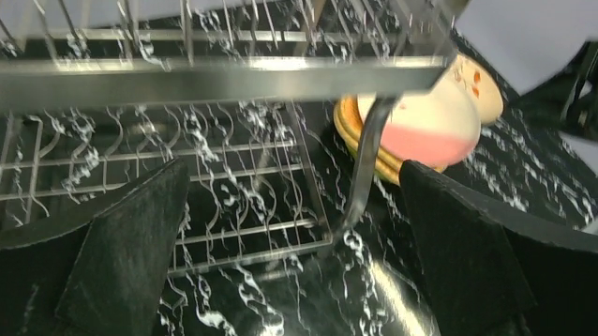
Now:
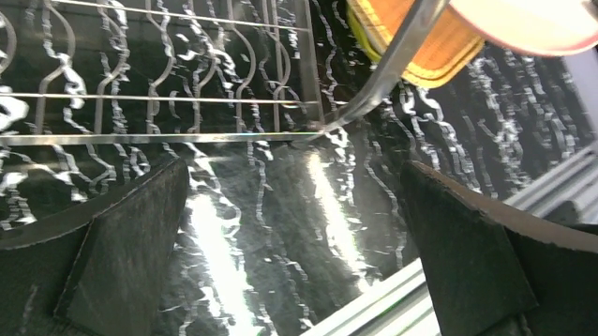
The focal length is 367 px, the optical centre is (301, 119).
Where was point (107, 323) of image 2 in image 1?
on the gripper
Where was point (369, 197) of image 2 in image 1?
[392, 291]
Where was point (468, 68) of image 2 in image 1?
[463, 162]
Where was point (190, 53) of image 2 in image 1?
[231, 199]
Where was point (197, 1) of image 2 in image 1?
[231, 161]
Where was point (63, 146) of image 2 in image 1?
hidden
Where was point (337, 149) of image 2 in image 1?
[357, 253]
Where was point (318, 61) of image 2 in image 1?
[326, 186]
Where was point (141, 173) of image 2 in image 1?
[205, 295]
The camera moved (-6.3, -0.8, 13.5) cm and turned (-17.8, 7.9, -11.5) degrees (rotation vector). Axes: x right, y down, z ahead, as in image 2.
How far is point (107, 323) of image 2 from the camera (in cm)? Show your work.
Match in image 1: it moves with the camera, so can't triangulate
Estimated depth ~ 8.6 cm
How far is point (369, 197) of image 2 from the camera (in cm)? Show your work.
Match in image 1: (392, 291)
Lens distortion: small
Corrected for the turn = (392, 291) rotated by (17.8, -7.9, 11.5) degrees = (313, 173)
Parallax in x = 313 - 369 = -56 px
Pixels from centre = 313 - 301 = 12 px
Depth = (focal length * move right - pixels from centre * move ahead) / parallax = (367 * (-6.3) - 12 * 13.5) / (-56) = (-2312.1 - 162) / (-56) = -2474.1 / (-56) = 44.2 cm
